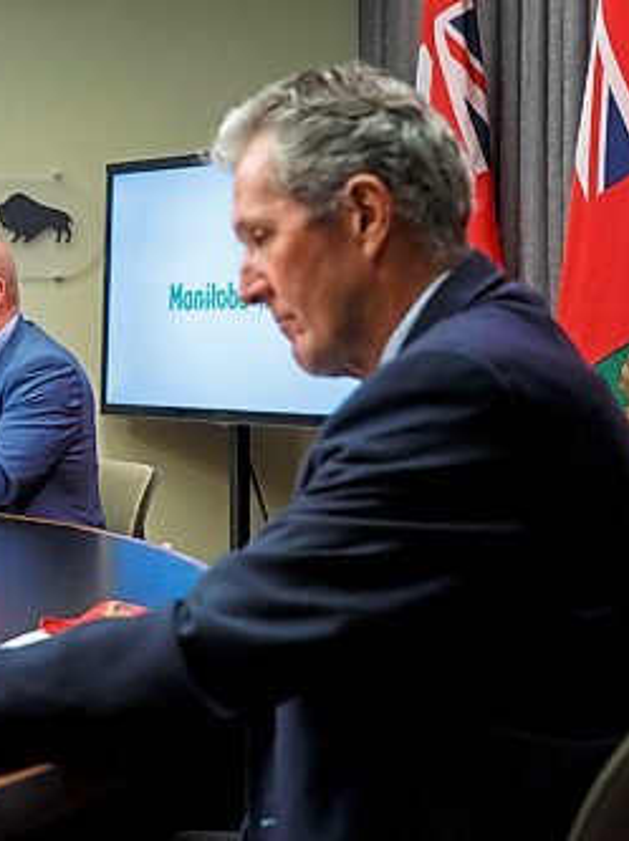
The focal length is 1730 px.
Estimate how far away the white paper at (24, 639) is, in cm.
213.0
